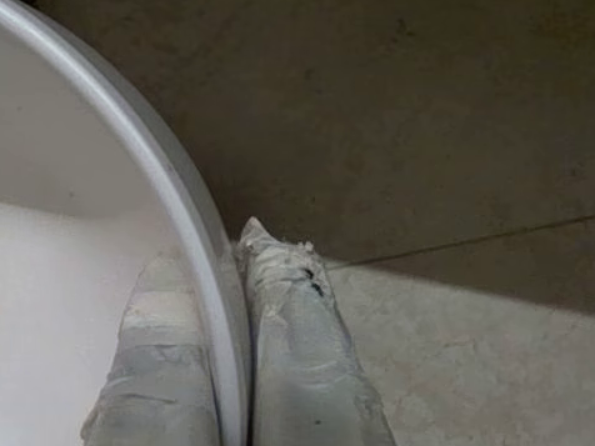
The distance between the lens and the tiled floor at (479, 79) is 70.1 cm.
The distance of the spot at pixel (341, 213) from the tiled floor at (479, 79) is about 15.2 cm.
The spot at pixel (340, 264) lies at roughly 70.1 cm from the camera.
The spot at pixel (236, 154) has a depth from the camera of 72.3 cm.
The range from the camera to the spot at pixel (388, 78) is 70.9 cm.
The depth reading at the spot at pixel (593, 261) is 69.2 cm.
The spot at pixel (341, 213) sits 71.3 cm from the camera.
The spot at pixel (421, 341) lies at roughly 70.8 cm from the camera.
